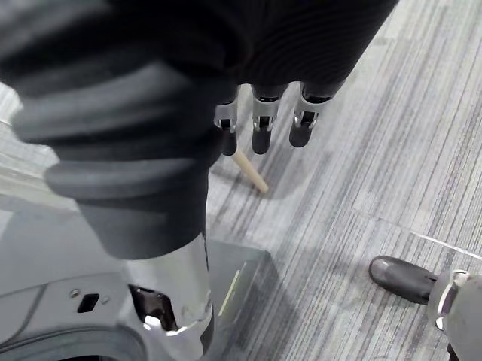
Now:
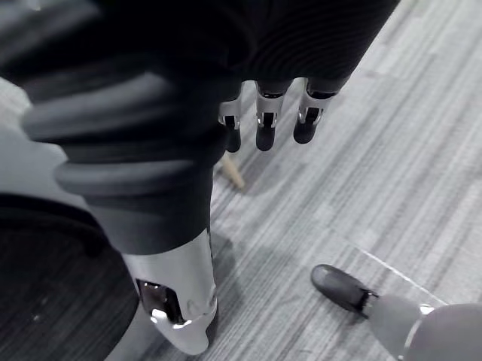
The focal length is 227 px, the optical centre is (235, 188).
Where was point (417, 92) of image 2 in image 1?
[436, 49]
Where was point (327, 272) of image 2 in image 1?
[388, 264]
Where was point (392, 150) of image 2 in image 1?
[425, 117]
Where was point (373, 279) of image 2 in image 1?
[438, 264]
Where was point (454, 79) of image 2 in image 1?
[472, 29]
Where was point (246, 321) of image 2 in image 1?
[306, 335]
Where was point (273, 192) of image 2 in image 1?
[302, 189]
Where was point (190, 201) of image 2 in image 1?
on the gripper
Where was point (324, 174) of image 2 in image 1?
[355, 159]
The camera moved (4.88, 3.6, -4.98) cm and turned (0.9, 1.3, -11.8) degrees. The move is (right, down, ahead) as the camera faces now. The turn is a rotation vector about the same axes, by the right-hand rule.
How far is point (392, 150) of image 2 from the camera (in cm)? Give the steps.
In image 1: (425, 117)
Lens distortion: small
Corrected for the turn = (425, 117) rotated by (-0.9, -1.3, 11.8) degrees = (426, 161)
Disparity in x = 426 - 392 = 34 px
Pixels from centre = 426 - 235 = 191 px
Depth = (focal length * move right - pixels from centre * move ahead) / disparity = (227 * 4.88 - 191 * (-4.98)) / 34 = (1107.76 - (-951.18)) / 34 = 2058.94 / 34 = 60.6 cm
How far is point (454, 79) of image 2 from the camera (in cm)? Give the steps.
In image 1: (472, 29)
Lens distortion: too large to triangulate
Depth by eye ~ 61.6 cm
